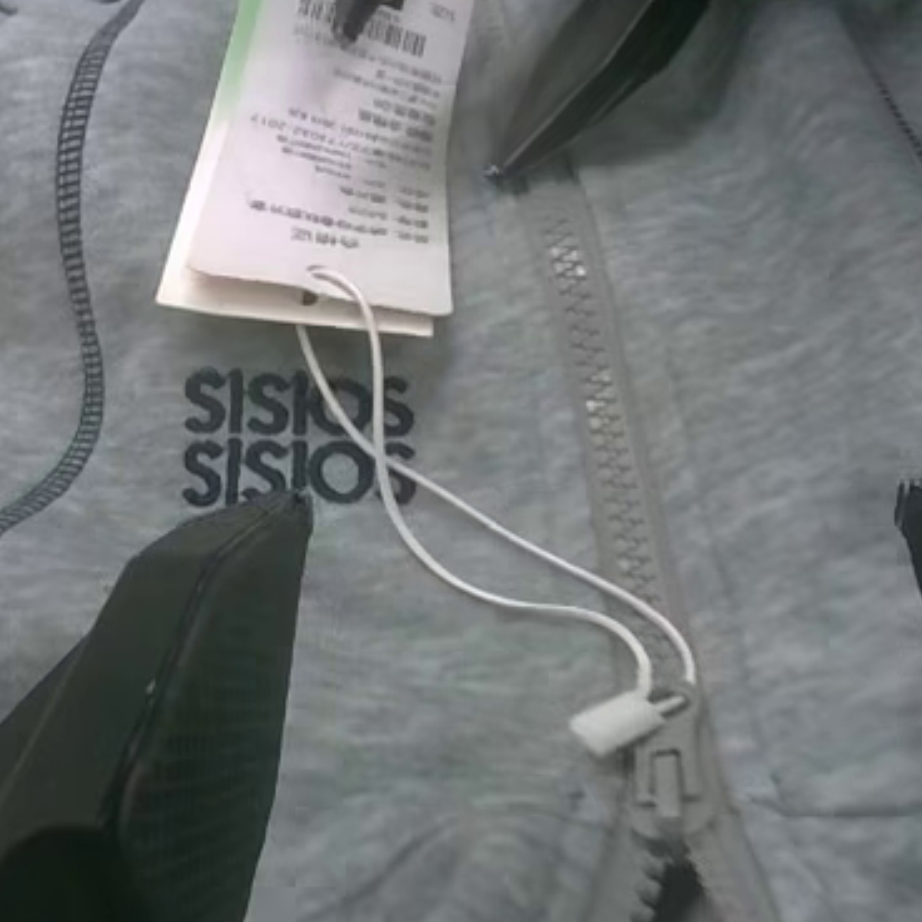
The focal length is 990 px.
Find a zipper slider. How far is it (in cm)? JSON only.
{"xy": [672, 785], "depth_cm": 13.9}
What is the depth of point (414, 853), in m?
0.14
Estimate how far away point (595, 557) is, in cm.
16.7
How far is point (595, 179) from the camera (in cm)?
20.3
